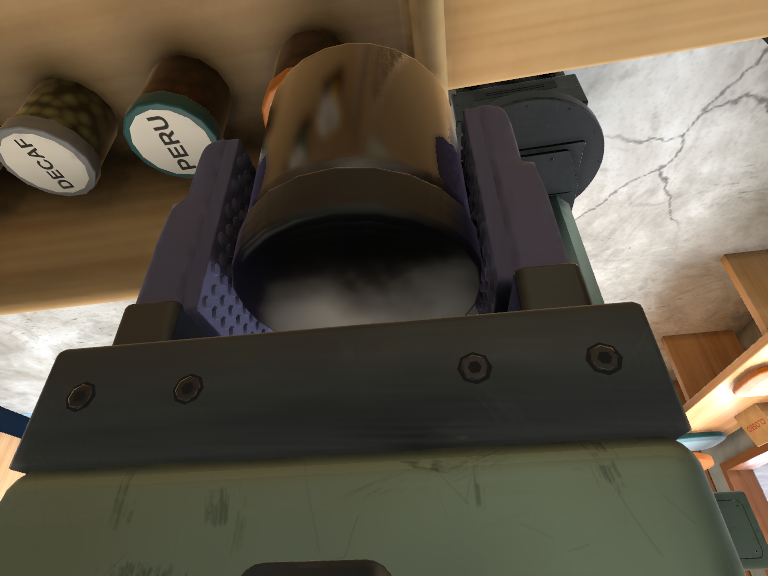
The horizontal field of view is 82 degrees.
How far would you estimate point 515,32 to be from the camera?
0.26 metres

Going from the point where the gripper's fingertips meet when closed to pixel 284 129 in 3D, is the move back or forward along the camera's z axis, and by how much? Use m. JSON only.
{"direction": "back", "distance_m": 0.024}

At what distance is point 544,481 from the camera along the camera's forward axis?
5.4cm

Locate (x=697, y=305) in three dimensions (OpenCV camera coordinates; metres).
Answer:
(1.603, 0.089, 2.274)

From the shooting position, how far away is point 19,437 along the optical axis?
3.33 meters

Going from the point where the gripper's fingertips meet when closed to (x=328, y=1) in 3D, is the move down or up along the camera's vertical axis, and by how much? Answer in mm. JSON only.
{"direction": "up", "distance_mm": 122}

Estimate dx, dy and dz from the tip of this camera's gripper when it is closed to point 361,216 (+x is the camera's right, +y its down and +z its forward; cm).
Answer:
(0.2, 1.8, -4.6)

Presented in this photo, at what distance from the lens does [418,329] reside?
0.07 m

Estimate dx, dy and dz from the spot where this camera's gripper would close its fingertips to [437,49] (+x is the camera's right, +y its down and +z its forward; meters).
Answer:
(0.023, -0.044, 0.013)

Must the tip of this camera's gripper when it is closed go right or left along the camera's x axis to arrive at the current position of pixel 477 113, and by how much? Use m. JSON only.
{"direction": "right", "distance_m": 0.029}

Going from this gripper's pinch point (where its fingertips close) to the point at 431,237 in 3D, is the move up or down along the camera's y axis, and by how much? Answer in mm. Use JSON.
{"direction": "down", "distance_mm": 21}

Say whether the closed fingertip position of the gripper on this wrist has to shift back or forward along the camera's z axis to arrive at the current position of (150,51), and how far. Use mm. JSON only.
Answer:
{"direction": "forward", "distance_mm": 130}

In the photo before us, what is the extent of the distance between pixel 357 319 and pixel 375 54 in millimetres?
67

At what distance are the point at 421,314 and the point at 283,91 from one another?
68 millimetres

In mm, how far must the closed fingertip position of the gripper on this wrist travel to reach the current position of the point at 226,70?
194

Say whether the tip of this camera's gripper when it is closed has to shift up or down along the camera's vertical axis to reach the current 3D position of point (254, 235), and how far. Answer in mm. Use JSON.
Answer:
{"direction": "down", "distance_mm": 21}

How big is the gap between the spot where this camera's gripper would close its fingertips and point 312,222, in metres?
0.05

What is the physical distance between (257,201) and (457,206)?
4.3 cm

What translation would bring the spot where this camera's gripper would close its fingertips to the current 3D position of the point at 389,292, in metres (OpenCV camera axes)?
(0.008, 0.032, -0.025)

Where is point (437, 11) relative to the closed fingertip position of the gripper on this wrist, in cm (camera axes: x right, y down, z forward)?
(2.2, -5.1, 0.5)
